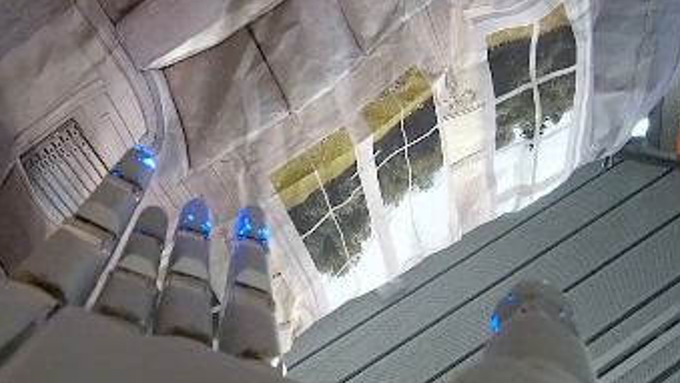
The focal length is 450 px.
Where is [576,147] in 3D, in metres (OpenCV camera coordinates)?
(0.508, -0.084, 1.180)

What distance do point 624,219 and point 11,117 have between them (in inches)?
90.82

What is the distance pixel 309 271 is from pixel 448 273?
1.415 m

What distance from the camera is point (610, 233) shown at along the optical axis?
214.4 cm

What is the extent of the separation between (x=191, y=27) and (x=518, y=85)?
0.680 meters

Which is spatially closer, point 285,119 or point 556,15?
point 285,119

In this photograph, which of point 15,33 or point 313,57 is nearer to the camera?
point 15,33

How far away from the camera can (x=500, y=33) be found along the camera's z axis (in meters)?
0.973

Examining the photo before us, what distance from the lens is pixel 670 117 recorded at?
232.1cm

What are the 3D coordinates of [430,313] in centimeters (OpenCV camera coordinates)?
(35.1, 47.7, 196.7)

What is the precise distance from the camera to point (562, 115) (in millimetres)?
1103

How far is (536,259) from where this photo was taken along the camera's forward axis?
6.891 feet

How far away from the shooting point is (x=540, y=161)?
3.751 feet

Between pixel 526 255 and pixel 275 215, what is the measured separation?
64.17 inches

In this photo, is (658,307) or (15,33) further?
(658,307)

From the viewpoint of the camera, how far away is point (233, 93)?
720 mm

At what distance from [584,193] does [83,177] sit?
90.35 inches

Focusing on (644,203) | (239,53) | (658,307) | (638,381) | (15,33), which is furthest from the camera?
(644,203)

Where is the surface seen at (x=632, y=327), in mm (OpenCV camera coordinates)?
(943, 436, 1753)

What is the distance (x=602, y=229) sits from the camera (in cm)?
217.2

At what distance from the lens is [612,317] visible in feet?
5.913

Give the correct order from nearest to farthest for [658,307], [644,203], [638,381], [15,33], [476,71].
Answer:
[15,33]
[476,71]
[638,381]
[658,307]
[644,203]

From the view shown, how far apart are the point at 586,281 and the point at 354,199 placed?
4.707 feet
